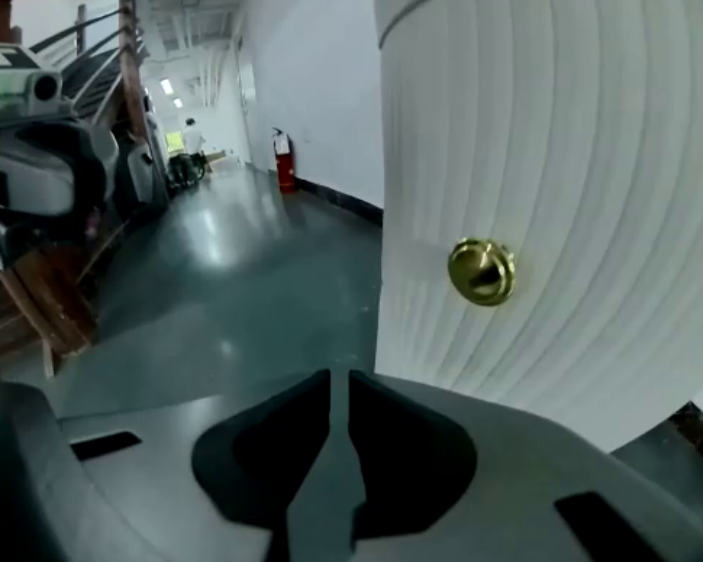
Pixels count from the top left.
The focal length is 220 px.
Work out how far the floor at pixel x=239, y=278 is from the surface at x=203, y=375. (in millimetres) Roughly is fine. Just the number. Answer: 380
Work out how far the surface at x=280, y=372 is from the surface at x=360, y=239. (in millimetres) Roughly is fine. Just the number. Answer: 621
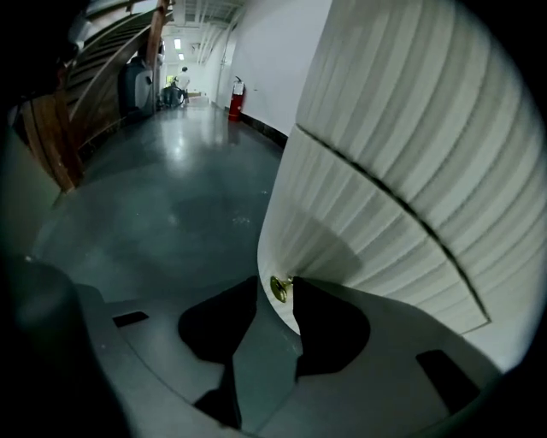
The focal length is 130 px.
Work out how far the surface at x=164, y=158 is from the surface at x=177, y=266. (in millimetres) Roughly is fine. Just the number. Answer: 551
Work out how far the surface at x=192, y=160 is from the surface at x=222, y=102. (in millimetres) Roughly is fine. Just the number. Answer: 2641
